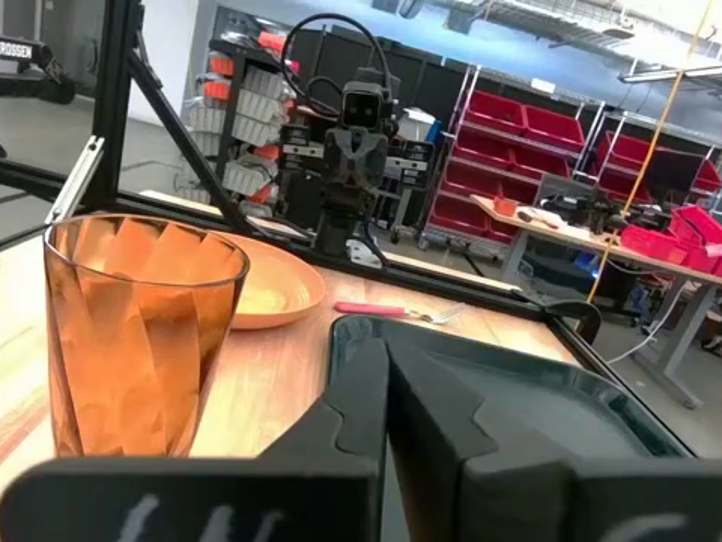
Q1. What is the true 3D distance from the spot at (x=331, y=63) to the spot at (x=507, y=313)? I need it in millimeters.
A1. 4417

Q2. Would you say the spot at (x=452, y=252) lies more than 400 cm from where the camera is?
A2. Yes.

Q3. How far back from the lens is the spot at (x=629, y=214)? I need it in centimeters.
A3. 316.2

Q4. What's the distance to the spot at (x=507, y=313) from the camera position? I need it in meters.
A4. 0.805

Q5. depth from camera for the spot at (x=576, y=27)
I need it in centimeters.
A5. 500.5

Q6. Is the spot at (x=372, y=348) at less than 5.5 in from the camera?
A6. Yes.

